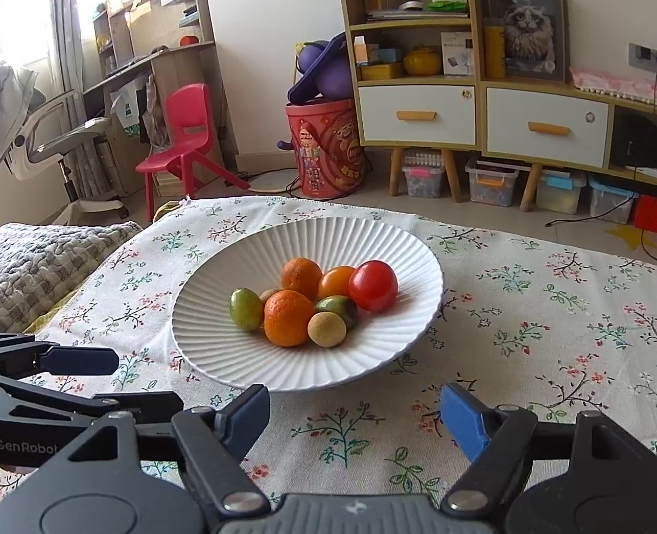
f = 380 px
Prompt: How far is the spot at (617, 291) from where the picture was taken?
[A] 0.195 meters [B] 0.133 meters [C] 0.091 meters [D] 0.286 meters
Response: [D]

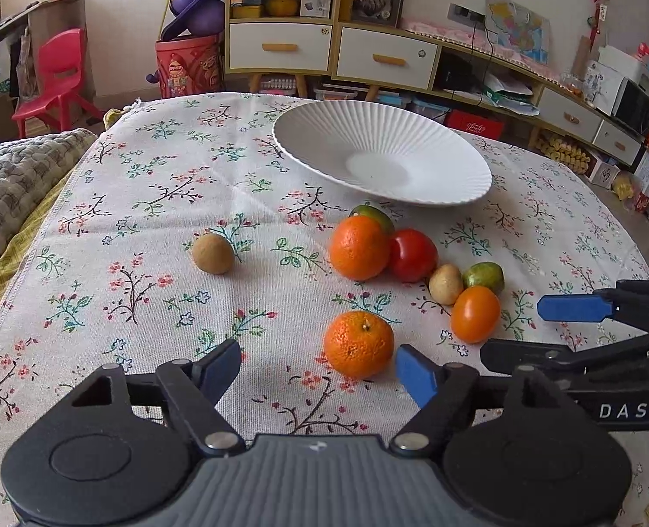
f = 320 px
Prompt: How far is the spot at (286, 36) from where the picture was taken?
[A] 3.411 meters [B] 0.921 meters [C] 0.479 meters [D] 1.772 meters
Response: [B]

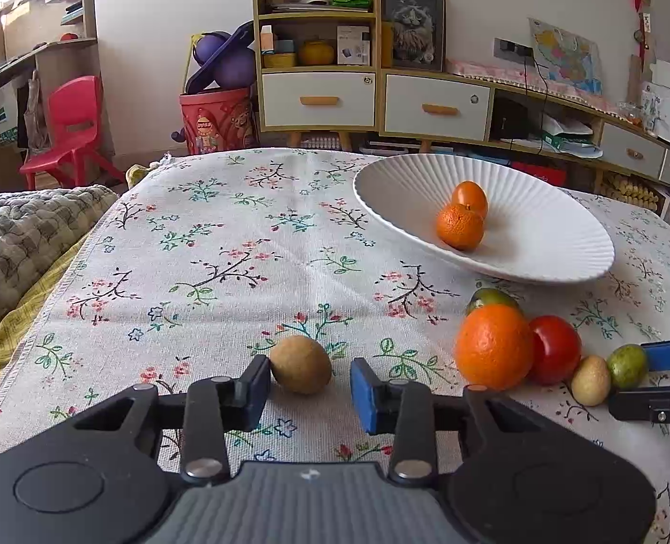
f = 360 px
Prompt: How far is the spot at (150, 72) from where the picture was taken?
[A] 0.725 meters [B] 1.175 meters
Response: [B]

